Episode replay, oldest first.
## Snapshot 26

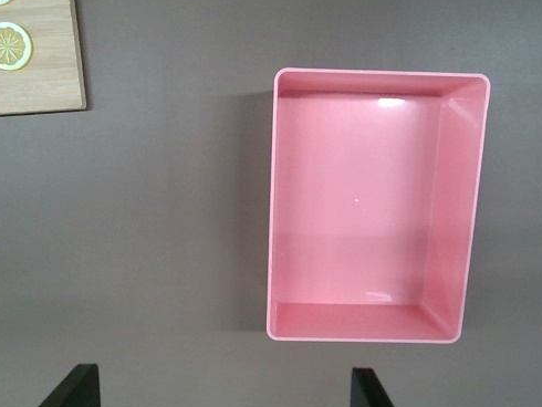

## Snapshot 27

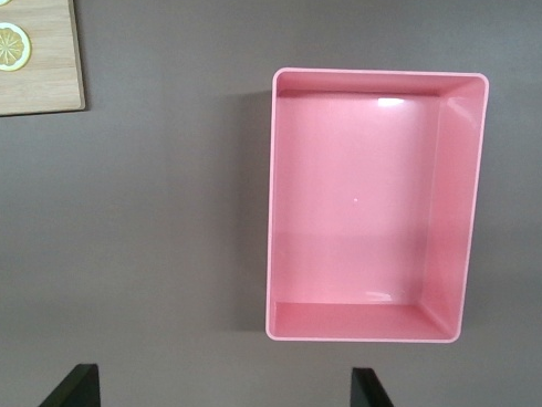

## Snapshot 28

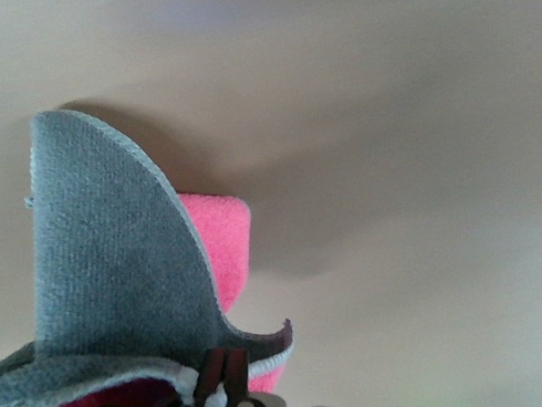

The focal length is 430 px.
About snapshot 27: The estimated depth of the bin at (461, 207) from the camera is 52.8 cm.
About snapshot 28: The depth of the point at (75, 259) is 15.5 cm.
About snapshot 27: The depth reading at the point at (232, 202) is 59.5 cm.
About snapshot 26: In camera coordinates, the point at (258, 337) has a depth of 62.4 cm.
